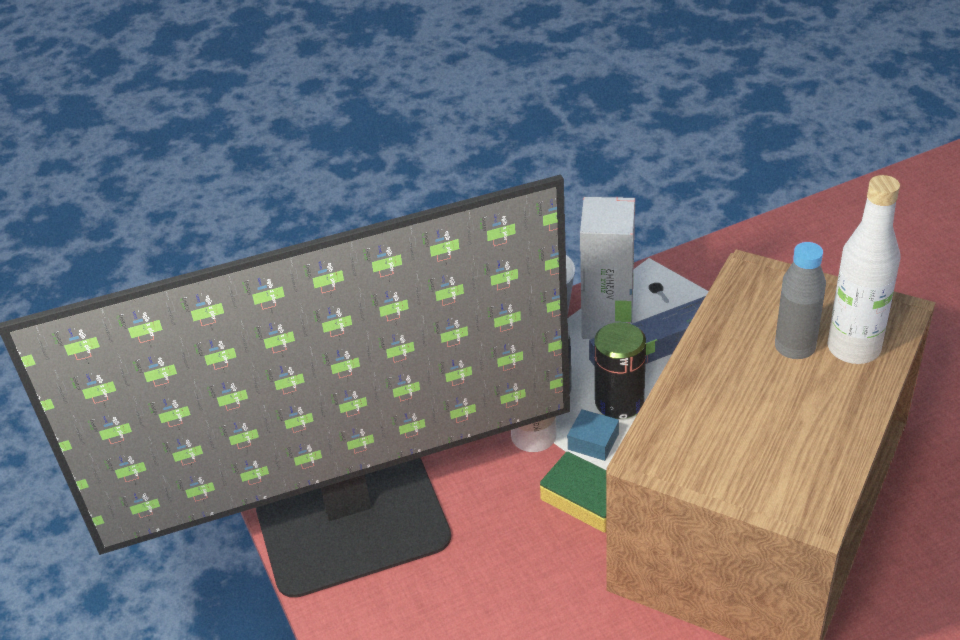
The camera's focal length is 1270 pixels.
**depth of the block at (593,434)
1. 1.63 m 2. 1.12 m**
1

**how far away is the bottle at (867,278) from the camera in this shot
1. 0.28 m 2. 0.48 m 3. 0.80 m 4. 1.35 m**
4

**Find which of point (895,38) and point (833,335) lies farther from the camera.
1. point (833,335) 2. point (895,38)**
2

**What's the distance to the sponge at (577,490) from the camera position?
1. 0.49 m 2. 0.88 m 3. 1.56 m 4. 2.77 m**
3

